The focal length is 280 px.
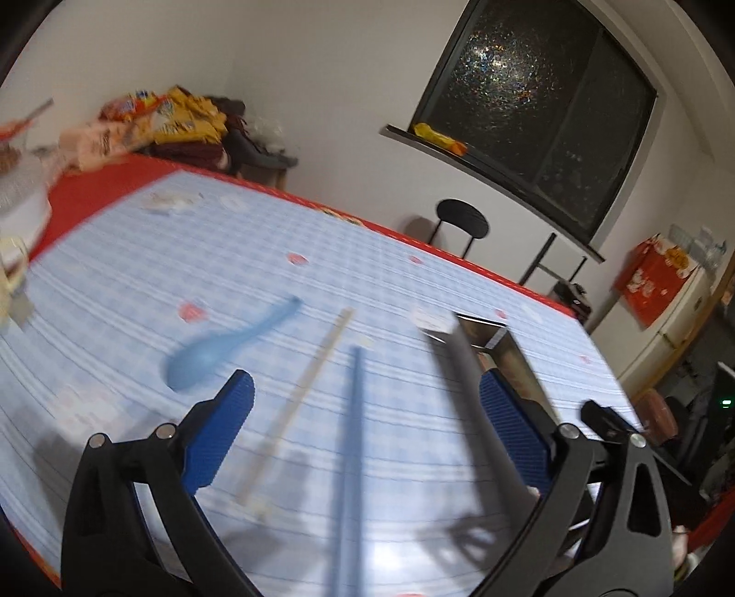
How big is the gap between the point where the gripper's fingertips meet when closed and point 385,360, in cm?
15.0

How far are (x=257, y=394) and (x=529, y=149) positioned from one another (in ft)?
5.21

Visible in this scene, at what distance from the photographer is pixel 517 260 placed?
1411 millimetres

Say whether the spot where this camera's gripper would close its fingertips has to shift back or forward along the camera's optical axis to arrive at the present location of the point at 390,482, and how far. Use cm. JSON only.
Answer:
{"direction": "forward", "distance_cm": 4.4}

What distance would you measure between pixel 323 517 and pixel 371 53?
134.9 centimetres

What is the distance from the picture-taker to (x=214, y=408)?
77 millimetres

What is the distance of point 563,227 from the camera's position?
4.234ft

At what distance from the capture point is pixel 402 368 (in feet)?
0.91

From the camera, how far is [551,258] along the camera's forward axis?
54.77 inches

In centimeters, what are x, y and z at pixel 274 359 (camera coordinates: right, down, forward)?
(-7.9, 5.5, 22.6)

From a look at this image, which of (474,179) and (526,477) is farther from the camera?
(474,179)

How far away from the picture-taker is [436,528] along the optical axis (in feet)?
0.49

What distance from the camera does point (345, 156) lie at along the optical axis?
1122 mm

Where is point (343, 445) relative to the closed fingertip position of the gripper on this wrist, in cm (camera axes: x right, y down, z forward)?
(-1.8, 7.6, 5.7)

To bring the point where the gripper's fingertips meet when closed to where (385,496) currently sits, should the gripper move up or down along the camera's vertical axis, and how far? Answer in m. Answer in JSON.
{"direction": "down", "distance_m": 0.108}

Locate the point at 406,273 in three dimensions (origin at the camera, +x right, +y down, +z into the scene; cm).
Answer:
(6.1, -3.3, 44.3)

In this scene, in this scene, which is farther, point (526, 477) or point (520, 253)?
point (520, 253)

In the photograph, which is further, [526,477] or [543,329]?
[543,329]

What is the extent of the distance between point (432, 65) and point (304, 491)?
1.35 m

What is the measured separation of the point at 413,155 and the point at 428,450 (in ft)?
3.88

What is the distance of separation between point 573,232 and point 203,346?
180.6cm

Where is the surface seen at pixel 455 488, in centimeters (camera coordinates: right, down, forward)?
(7.1, 15.8, 18.4)

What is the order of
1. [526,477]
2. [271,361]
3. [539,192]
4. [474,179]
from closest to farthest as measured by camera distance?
[526,477]
[271,361]
[474,179]
[539,192]

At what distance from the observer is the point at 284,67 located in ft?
2.86

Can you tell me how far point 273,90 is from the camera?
927 mm

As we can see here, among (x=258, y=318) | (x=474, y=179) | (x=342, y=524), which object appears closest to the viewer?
(x=342, y=524)

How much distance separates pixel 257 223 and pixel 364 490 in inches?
14.48
